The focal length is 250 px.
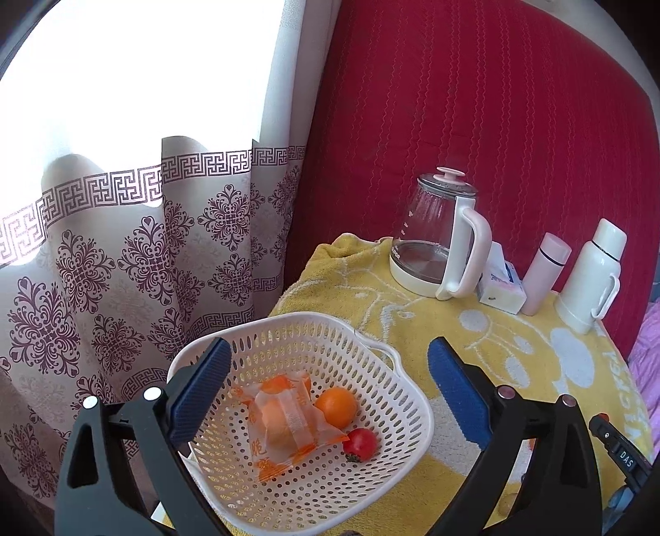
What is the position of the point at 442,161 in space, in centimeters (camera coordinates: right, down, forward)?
(36.9, -34.7, 70.2)

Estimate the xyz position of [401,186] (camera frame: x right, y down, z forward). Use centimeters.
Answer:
(23.9, -27.2, 76.9)

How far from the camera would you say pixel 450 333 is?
0.323 meters

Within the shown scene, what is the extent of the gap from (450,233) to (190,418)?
1.290 feet

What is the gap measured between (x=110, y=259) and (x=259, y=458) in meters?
0.361

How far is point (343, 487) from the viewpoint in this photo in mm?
139

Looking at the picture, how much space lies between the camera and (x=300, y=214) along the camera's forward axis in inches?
36.06

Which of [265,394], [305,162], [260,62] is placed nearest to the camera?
[265,394]

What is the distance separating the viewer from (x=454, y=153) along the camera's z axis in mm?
682

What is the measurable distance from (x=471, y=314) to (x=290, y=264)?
73.1cm

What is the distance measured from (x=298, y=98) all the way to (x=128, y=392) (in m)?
0.908

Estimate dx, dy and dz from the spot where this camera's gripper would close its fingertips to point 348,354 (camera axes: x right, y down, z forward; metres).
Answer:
(0.019, 0.043, 0.093)

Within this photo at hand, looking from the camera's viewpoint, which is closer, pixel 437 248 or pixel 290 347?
pixel 290 347

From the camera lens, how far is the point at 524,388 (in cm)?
23.7

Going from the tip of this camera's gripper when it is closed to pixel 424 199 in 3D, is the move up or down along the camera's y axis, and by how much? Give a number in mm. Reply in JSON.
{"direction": "up", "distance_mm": 145}

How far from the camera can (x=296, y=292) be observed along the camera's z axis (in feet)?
1.128

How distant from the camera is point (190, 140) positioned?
1.302 ft

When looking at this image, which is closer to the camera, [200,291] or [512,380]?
[512,380]

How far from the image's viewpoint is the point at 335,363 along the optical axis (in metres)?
0.233

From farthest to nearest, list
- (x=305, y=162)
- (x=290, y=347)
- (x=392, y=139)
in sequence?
(x=305, y=162) → (x=392, y=139) → (x=290, y=347)

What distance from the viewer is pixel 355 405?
0.649ft

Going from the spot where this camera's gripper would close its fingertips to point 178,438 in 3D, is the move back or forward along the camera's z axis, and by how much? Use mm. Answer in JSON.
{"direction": "back", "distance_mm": 74}

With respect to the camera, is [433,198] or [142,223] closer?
[142,223]

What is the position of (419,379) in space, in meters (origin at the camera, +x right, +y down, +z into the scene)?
(0.105, 0.125, 0.257)

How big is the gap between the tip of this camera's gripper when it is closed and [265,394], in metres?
0.085

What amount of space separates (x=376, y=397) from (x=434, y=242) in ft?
0.890

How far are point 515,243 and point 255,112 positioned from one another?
0.878 metres
